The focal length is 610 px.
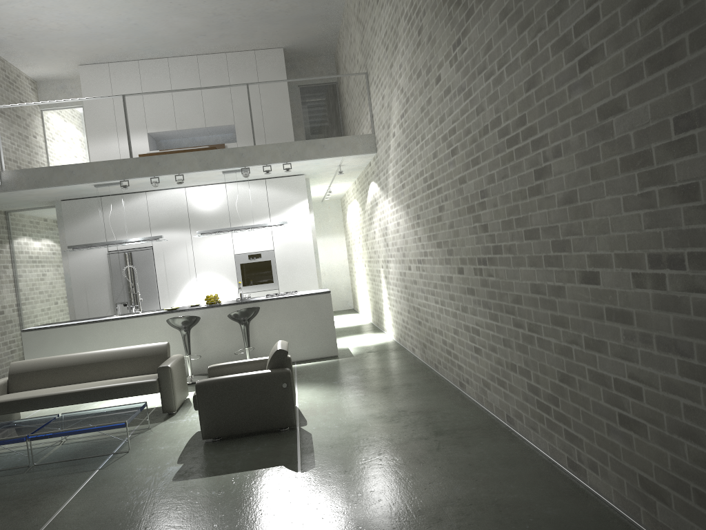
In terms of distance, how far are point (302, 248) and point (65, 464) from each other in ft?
20.4

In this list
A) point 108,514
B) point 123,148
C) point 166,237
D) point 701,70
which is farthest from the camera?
point 123,148

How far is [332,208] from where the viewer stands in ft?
54.6

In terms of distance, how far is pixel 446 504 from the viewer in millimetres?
3471

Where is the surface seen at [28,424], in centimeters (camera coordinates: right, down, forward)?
(-305, 149, 574)

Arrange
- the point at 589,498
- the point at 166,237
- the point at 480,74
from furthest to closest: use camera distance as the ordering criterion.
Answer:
the point at 166,237
the point at 480,74
the point at 589,498

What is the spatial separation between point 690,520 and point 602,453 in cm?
71

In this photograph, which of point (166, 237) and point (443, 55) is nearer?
point (443, 55)

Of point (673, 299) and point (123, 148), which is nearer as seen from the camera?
point (673, 299)

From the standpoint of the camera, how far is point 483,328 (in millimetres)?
5100

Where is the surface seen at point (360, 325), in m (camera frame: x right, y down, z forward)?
(0.15, 1.25, 12.66)

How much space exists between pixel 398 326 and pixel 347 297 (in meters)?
7.22

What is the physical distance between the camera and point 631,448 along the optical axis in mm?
2955

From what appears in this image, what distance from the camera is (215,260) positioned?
10.7 metres

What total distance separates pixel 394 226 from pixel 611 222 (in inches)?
235

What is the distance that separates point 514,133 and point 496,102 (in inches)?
14.9

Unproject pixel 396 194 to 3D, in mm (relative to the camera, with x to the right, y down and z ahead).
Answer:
(593, -957, 8283)

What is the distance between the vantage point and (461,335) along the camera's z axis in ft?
19.1

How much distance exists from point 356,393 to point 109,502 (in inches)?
115

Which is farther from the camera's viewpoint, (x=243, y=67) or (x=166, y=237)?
(x=243, y=67)

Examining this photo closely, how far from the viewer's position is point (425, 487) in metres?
3.75

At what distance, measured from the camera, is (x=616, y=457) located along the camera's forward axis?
3.11 meters

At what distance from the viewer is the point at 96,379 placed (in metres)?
7.02
